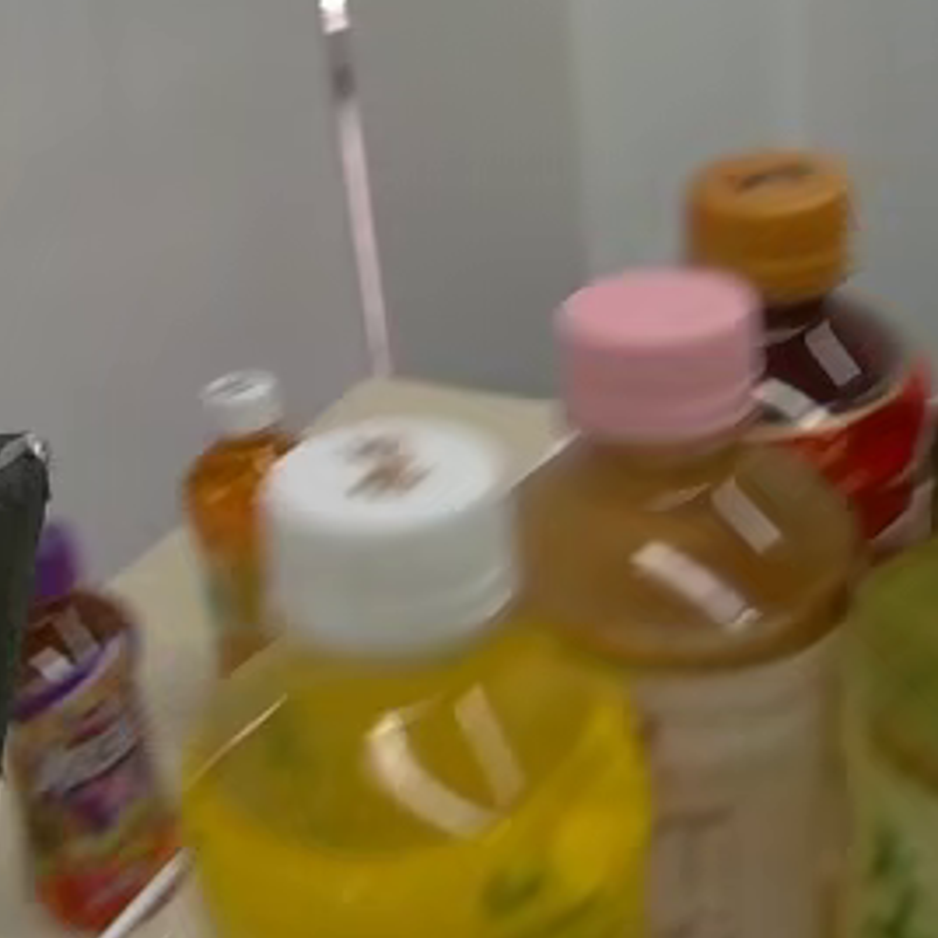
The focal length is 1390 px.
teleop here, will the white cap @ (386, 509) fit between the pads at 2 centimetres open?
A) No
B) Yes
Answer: A
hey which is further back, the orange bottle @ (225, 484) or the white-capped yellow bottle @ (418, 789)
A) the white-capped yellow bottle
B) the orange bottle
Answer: B
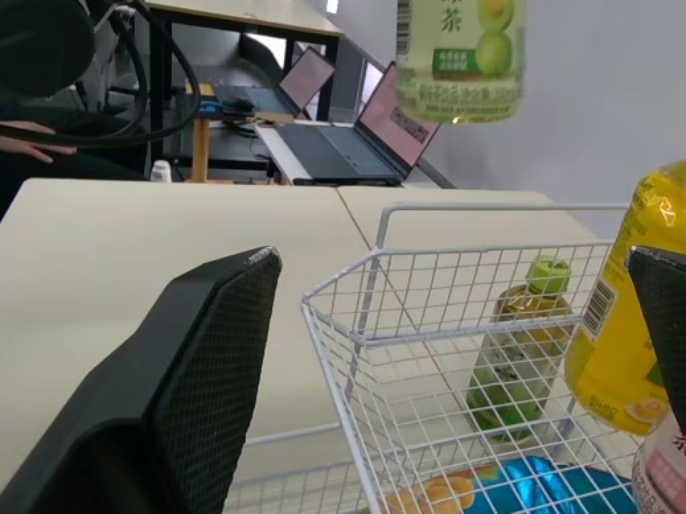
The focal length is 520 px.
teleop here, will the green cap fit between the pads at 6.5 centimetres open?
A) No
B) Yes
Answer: B
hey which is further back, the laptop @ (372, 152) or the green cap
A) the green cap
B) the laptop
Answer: B
